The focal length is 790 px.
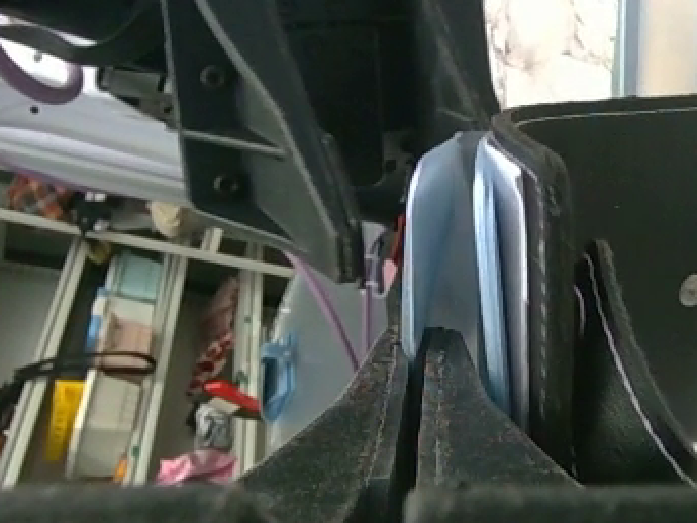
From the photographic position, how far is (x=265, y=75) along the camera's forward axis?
0.612ft

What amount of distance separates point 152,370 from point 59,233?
0.654 meters

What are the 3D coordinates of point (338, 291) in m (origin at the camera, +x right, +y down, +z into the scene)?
(-0.009, 0.033, 0.880)

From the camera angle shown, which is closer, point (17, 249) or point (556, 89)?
point (556, 89)

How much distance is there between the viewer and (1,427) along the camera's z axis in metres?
2.465

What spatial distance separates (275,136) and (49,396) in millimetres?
2504

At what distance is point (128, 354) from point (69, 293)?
365mm

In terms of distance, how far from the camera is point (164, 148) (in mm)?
942

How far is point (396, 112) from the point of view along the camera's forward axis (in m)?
0.244

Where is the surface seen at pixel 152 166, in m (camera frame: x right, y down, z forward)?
(-0.222, -0.110, 0.947)

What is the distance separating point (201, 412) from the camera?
2.751 meters

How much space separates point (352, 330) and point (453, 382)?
679mm

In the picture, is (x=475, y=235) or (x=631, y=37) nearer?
(x=475, y=235)

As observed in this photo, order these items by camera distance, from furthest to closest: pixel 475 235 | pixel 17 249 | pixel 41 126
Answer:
1. pixel 17 249
2. pixel 41 126
3. pixel 475 235

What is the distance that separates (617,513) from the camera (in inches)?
1.25

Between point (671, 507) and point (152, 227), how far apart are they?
2.917m

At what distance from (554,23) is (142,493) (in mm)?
483

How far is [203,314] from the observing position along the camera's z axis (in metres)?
3.038

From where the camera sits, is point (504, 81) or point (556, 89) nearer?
point (556, 89)

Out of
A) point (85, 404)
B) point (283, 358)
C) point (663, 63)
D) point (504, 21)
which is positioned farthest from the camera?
point (85, 404)

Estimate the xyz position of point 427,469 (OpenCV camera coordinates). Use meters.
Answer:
(0.008, 0.021, 0.082)

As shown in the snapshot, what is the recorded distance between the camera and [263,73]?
0.612ft

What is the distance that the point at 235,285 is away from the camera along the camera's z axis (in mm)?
3009
